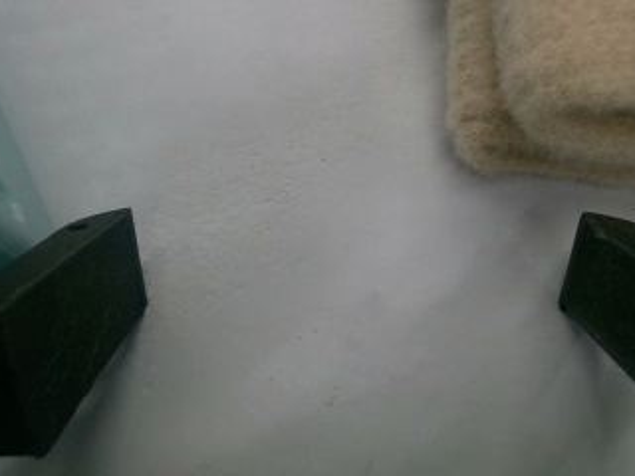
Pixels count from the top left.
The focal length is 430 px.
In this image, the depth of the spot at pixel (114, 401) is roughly 0.084 m.
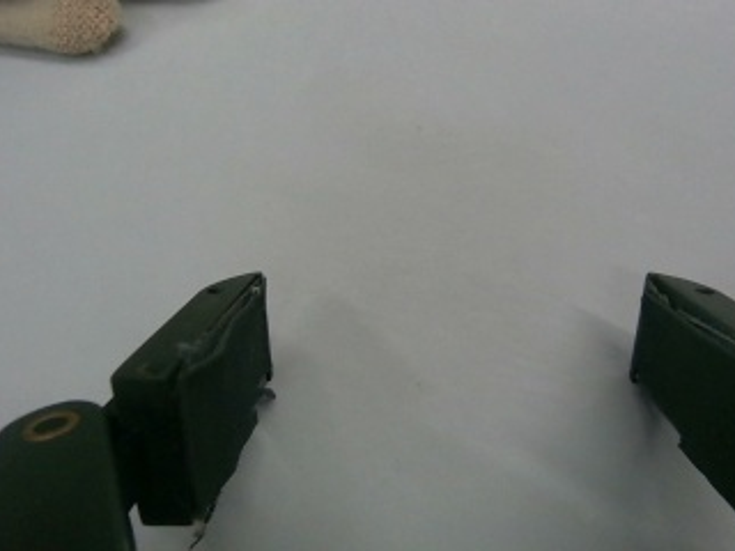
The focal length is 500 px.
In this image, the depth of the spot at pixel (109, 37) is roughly 0.165 m.
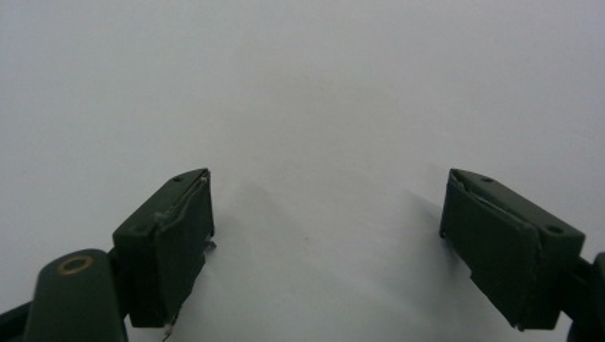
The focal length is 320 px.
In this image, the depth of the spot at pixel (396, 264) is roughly 0.100 m.
